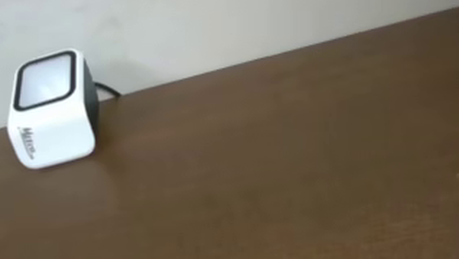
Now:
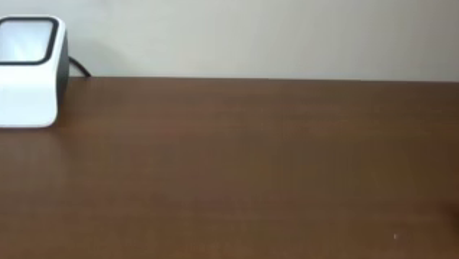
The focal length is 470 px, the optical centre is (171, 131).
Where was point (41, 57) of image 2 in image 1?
[66, 90]
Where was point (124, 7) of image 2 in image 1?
[134, 21]
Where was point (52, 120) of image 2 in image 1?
[92, 147]
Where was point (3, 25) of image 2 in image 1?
[26, 70]
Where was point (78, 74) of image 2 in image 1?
[108, 97]
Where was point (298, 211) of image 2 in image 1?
[350, 175]
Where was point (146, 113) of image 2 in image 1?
[180, 116]
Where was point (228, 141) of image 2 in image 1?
[266, 122]
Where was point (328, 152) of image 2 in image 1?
[370, 107]
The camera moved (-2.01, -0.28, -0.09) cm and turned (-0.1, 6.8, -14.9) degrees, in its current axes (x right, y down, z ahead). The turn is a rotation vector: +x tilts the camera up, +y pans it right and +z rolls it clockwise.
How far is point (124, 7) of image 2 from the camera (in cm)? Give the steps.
In image 1: (134, 21)
Lens distortion: small
With the camera's turn undone = (134, 21) rotated by (0.1, -6.8, 14.9) degrees = (108, 6)
Shift in x = 108 - 124 = -16 px
Pixels from centre = 108 - 171 = -63 px
Depth = (focal length * move right - pixels from centre * move ahead) / shift = (470 * (-2.01) - (-63) * (-0.09)) / (-16) = (-944.7 - 5.67) / (-16) = -950.37 / (-16) = 59.4 cm
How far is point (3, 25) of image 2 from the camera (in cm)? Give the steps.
In image 1: (26, 70)
Lens distortion: small
With the camera's turn undone = (26, 70) rotated by (0.1, -6.8, 14.9) degrees = (-15, 22)
Shift in x = -15 - 3 = -18 px
Pixels from centre = -15 - 171 = -186 px
Depth = (focal length * move right - pixels from centre * move ahead) / shift = (470 * (-2.01) - (-186) * (-0.09)) / (-18) = (-944.7 - 16.74) / (-18) = -961.44 / (-18) = 53.4 cm
